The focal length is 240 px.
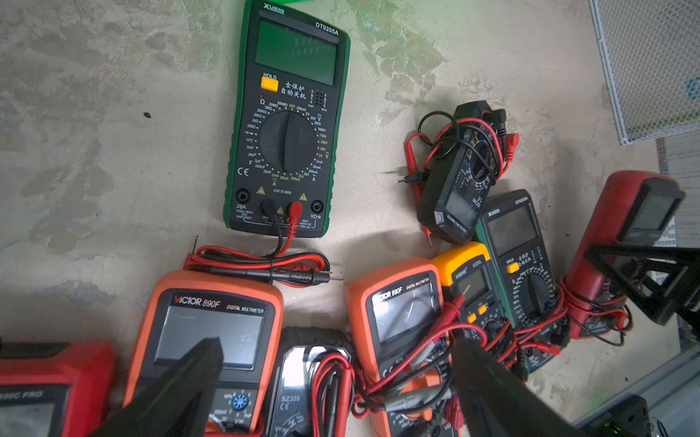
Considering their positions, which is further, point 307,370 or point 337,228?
point 337,228

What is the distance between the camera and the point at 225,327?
0.495ft

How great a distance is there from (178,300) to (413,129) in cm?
23.7

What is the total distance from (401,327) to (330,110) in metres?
0.17

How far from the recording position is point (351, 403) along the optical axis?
0.587ft

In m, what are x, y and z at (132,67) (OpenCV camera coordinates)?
(-0.147, -0.096, 0.173)

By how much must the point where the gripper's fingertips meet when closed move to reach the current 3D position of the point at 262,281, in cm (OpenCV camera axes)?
(-5.6, -0.5, 7.9)

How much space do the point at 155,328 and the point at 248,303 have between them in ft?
0.17

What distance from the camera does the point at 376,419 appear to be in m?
0.19

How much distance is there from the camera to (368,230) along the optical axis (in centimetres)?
22.9

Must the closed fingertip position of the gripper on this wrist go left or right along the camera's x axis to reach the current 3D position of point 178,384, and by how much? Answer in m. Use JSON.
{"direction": "left", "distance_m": 0.046}

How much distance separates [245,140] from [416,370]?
7.89 inches

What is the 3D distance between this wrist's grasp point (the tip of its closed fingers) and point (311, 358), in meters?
0.10

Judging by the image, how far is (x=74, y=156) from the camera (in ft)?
0.53

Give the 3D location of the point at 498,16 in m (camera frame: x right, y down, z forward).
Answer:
(0.193, -0.225, 0.299)

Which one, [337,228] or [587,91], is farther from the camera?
[587,91]

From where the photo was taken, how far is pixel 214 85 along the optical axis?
0.623ft

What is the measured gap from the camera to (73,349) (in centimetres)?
13.4

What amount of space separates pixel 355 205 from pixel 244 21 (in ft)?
0.52

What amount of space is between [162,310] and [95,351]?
0.04 metres

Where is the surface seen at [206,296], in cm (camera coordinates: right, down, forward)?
(-8.1, 4.8, 14.8)

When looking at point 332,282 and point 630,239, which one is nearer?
point 332,282

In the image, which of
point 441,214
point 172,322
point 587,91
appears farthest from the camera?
point 587,91

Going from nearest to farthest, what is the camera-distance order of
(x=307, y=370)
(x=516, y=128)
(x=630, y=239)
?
(x=307, y=370)
(x=630, y=239)
(x=516, y=128)

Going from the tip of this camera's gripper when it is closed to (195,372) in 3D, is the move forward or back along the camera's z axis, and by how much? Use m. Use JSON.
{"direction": "back", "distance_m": 0.019}

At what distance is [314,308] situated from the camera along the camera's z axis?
209 mm

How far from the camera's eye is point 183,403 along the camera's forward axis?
7.2 cm
